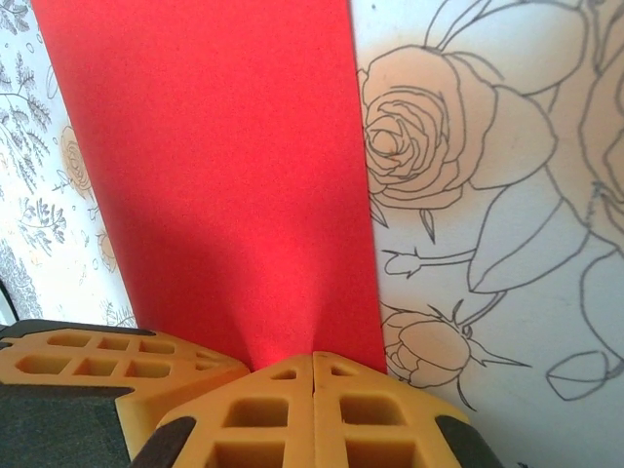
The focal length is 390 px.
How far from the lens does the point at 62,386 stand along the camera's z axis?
8.2 centimetres

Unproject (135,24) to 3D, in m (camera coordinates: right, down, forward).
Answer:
(-0.045, -0.053, 0.097)

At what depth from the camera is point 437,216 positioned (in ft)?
0.207

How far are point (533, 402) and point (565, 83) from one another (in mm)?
48

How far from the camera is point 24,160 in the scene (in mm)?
204

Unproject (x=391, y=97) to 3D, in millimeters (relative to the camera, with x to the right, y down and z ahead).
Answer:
(13, -22, 62)

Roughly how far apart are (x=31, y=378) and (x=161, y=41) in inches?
3.28

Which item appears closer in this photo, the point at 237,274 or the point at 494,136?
the point at 494,136

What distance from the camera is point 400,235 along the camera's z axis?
69mm

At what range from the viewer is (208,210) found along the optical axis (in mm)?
102

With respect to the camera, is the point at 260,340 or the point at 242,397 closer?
the point at 242,397

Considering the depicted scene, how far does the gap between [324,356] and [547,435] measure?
0.145 feet

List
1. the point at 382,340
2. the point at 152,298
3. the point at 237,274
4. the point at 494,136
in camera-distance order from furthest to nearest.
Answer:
the point at 152,298
the point at 237,274
the point at 382,340
the point at 494,136

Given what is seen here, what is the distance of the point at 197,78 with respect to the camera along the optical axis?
9.0cm

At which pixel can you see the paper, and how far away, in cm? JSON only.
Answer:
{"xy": [214, 175], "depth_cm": 9.6}

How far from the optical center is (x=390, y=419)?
7.3 centimetres

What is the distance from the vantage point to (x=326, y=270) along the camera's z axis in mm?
82
